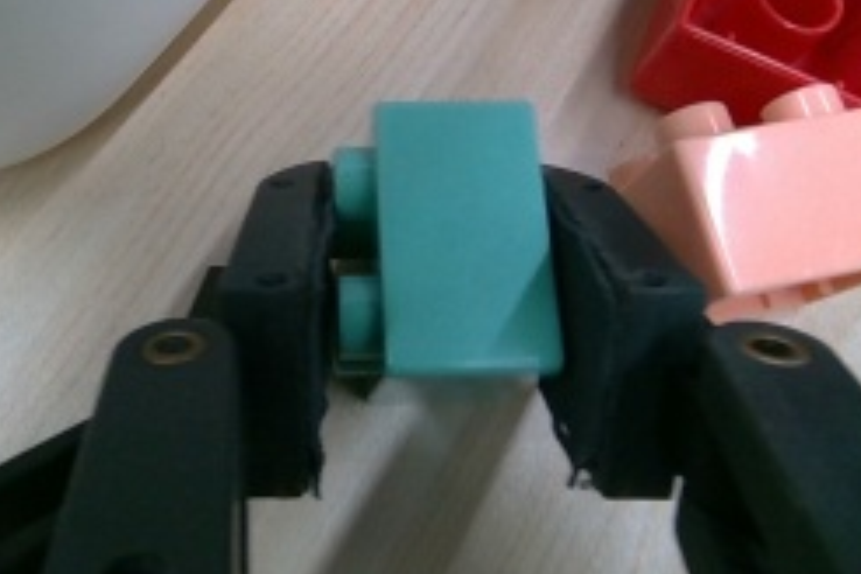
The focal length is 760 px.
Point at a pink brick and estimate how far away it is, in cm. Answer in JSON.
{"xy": [796, 201], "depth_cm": 8.7}
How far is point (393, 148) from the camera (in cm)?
8.5
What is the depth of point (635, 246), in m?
0.080
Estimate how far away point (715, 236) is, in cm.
8.5
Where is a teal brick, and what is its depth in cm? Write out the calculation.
Position in the image: (460, 239)
Edges: (444, 102), (450, 374)
Span in pixels = sqrt((450 - 444)^2 + (374 - 102)^2) = 272 px
Real span ≈ 3.0 cm
Distance = focal length * real span / span in pixels = 760 * 3.0 / 272 = 8.4 cm
